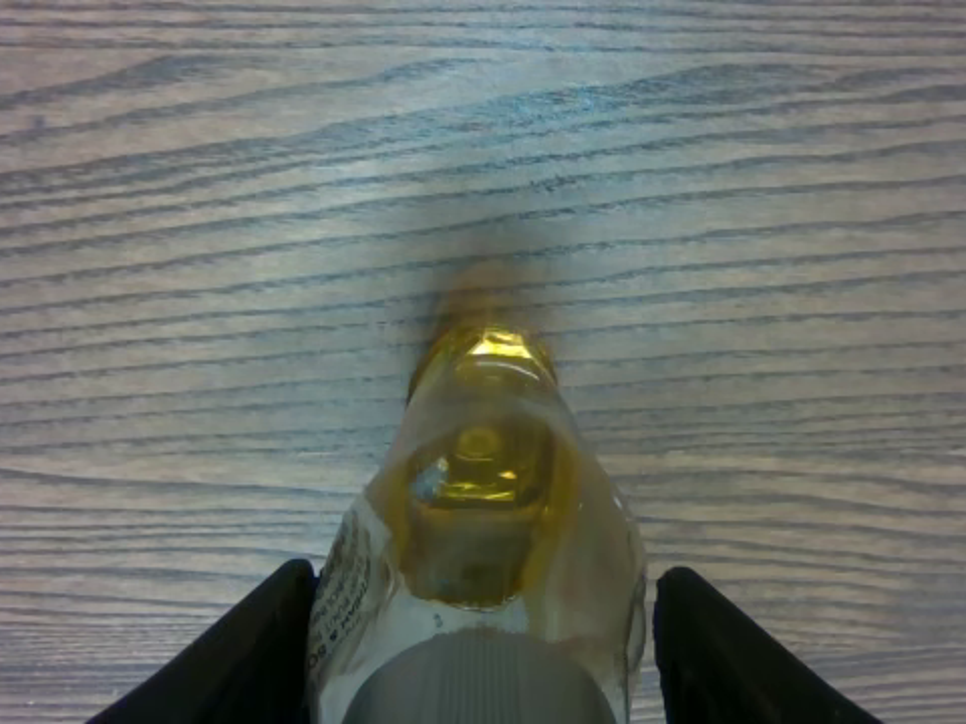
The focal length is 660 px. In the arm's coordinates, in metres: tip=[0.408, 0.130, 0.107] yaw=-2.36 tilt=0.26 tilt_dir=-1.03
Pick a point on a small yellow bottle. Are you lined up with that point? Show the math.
Small yellow bottle: at (484, 580)
Where the gripper would land: (486, 408)
Gap right in the picture ≈ -0.003 m
Gap up in the picture ≈ 0.014 m (as if seen from straight overhead; perspective puts the point's pixel below the landing spot)
Picture right, in the arm's axes = (cos(yaw), sin(yaw)) = (cos(-2.36), sin(-2.36)) = (-0.710, -0.704)
Picture up, in the arm's axes = (-sin(yaw), cos(yaw)) = (0.704, -0.710)
Move = gap right × picture right + gap up × picture up = -0.003 × (-0.710, -0.704) + 0.014 × (0.704, -0.710) = (0.012, -0.008) m
Target = tip + move = (0.408, 0.130) + (0.012, -0.008) = (0.420, 0.122) m
Length of the move = √(0.012² + (-0.008)²) = 0.014 m
Lined up (within 0.02 m)? 0.014 < 0.02, so yes
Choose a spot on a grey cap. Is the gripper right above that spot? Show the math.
Grey cap: at (475, 676)
Where the gripper would land: (486, 408)
Gap right in the picture ≈ -0.004 m
Gap up in the picture ≈ 0.010 m (as if seen from straight overhead; perspective puts the point's pixel below the landing spot)
Picture right, in the arm's axes = (cos(yaw), sin(yaw)) = (cos(-2.36), sin(-2.36)) = (-0.710, -0.704)
Picture up, in the arm's axes = (-sin(yaw), cos(yaw)) = (0.704, -0.710)
Move = gap right × picture right + gap up × picture up = -0.004 × (-0.710, -0.704) + 0.010 × (0.704, -0.710) = (0.010, -0.004) m
Target = tip + move = (0.408, 0.130) + (0.010, -0.004) = (0.418, 0.126) m
Length of the move = √(0.010² + (-0.004)²) = 0.011 m
Lined up (within 0.02 m)? 0.011 < 0.02, so yes
